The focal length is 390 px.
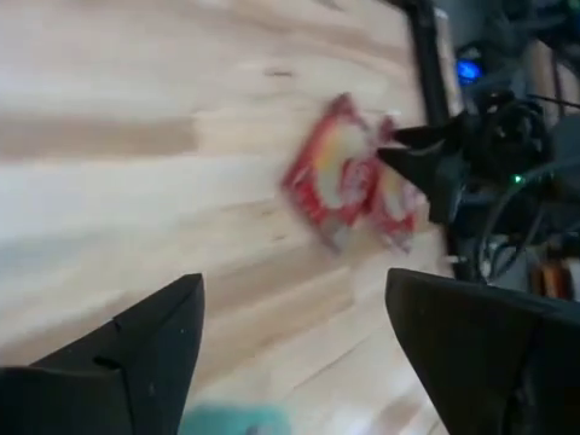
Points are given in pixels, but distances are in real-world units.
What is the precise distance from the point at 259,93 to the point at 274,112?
0.094ft

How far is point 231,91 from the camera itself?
0.39 meters

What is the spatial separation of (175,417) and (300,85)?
46.2 cm

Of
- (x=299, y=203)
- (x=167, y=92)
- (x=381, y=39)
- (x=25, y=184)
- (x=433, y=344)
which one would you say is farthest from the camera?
(x=381, y=39)

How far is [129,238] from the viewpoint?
0.903 feet

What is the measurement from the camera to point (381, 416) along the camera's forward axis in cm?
49.5

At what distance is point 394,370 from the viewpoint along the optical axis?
0.55m

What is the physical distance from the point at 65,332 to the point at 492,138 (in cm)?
40.1

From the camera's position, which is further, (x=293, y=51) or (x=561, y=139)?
(x=293, y=51)

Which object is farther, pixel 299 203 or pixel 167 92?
pixel 299 203

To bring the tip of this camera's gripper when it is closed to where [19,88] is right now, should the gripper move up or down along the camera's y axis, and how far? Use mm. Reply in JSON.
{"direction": "up", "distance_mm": 102}

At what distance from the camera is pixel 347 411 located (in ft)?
1.45

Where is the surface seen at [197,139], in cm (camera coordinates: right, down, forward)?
(-8.3, -6.9, 34.4)

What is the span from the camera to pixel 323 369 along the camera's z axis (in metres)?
0.42

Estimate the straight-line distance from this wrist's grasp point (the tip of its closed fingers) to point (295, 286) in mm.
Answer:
311

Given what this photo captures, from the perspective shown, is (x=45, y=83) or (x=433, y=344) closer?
(x=433, y=344)

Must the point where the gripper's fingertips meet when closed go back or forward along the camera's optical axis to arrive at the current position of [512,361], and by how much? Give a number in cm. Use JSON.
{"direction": "back", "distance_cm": 4.8}

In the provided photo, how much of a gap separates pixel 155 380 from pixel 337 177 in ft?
1.51

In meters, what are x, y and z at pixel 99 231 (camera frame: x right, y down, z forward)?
(-0.131, 0.009, 0.258)

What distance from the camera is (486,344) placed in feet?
0.22

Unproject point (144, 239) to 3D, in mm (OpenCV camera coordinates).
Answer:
(-109, 17, 284)

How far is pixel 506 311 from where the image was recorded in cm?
7.2

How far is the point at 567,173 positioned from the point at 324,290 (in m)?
0.26

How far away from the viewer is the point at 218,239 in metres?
0.34

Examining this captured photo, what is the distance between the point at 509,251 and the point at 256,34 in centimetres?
48.1

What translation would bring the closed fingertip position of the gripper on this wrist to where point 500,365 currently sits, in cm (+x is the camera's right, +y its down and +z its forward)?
(3.2, 0.3, -4.6)

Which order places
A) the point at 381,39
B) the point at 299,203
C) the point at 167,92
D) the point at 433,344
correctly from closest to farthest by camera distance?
the point at 433,344 < the point at 167,92 < the point at 299,203 < the point at 381,39
